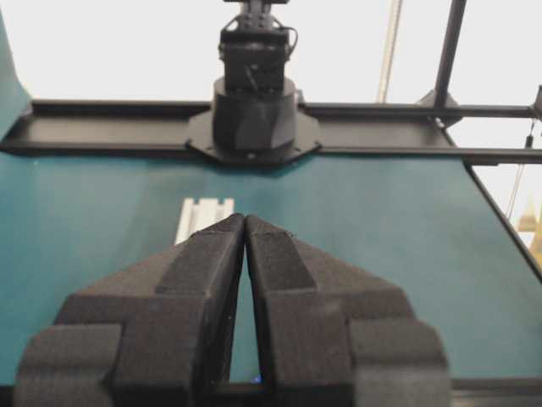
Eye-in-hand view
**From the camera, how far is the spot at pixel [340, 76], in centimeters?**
about 124.2 cm

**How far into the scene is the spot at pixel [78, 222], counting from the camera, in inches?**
about 25.8 in

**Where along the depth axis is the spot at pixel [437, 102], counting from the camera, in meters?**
about 0.965 m

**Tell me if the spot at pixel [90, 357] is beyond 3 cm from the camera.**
yes

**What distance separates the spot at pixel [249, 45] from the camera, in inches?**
about 28.4 in

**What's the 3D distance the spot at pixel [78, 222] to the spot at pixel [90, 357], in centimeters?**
about 61.2 cm

